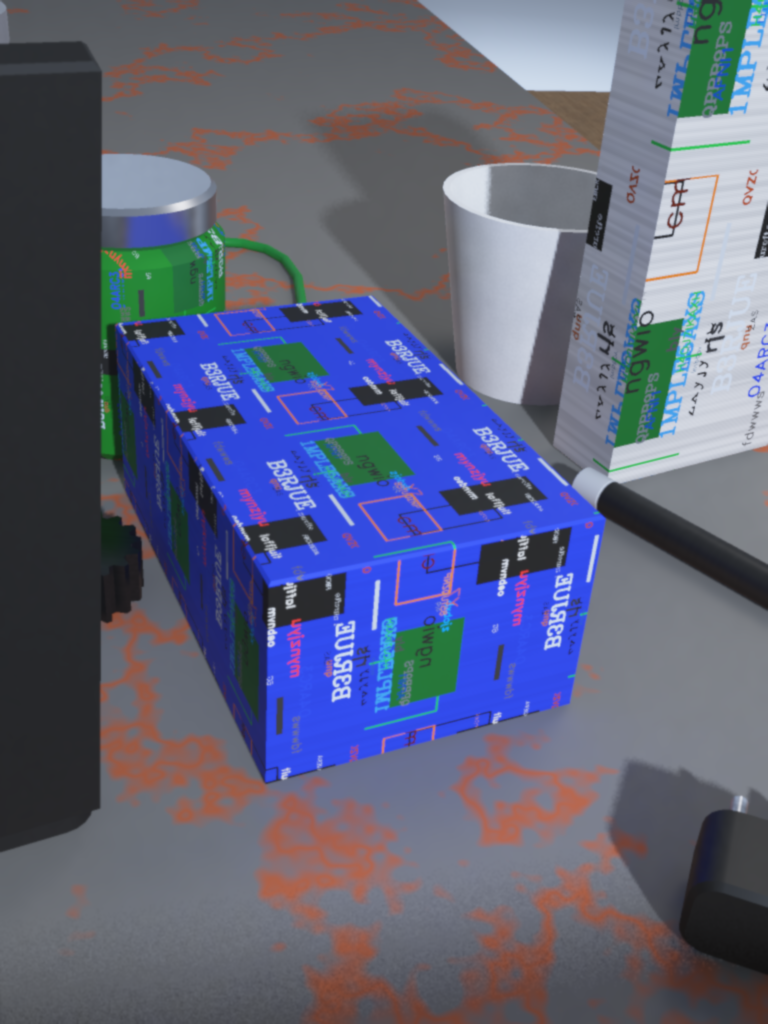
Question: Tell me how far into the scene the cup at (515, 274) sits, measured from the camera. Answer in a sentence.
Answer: From where the picture was taken, the cup at (515, 274) is about 479mm away.

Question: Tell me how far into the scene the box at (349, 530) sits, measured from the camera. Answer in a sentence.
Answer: From where the picture was taken, the box at (349, 530) is about 305mm away.

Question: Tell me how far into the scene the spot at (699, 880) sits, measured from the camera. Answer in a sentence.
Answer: From where the picture was taken, the spot at (699, 880) is about 274mm away.

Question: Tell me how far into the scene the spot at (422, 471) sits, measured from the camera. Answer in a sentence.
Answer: From where the picture was taken, the spot at (422, 471) is about 332mm away.

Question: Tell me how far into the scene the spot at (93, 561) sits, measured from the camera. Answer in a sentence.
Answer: From where the picture was taken, the spot at (93, 561) is about 234mm away.

